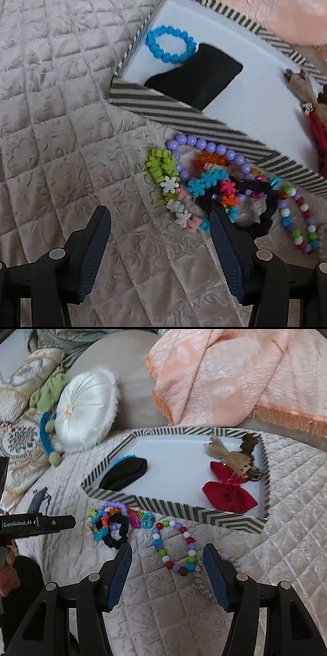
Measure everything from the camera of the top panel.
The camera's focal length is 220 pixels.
Which is the more distant of the quilted cream bedspread near <25, 125> and the spot at <233, 155>?
Answer: The spot at <233, 155>
Give the depth of the spot at <94, 58> relative to the camera.
Answer: 19.6 centimetres
Looking at this photo, what's the depth of the spot at <202, 180>?
Answer: 15.7 centimetres
Checking: how far is the quilted cream bedspread near <25, 125> from the spot at <202, 180>?
Answer: 14.2 centimetres
How much greater is the camera distance to the spot at <285, 65> than to the spot at <263, 256>?
Answer: 23.8 centimetres
At what distance from the camera does the spot at <310, 238> appear?
Answer: 19.9 centimetres
